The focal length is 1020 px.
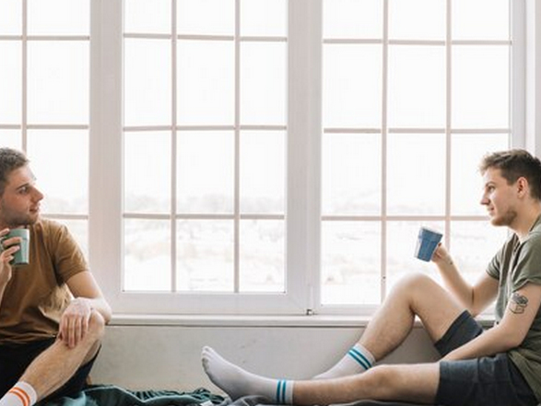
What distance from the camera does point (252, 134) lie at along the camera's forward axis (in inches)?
166

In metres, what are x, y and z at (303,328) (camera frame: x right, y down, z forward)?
(0.13, 0.50, 4.08)

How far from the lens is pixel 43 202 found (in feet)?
13.9

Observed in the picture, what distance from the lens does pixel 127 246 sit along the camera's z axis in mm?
4228

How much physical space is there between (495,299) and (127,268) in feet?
4.93

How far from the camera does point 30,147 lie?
13.9 ft

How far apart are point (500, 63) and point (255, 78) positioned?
3.36 feet

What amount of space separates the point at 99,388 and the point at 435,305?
4.29ft

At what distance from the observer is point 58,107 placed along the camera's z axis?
4226 millimetres

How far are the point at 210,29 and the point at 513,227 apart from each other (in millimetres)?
1458

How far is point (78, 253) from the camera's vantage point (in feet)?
12.6

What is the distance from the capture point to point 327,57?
4.23 m

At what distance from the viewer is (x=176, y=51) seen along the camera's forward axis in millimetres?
4208

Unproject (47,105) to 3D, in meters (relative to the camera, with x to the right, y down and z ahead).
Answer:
(-0.93, -0.40, 4.23)

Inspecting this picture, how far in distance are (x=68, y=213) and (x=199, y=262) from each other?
578 mm

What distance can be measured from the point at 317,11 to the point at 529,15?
34.0 inches

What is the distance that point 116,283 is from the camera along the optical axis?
4192mm

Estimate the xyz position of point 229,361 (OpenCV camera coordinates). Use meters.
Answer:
(-0.17, 0.63, 4.07)
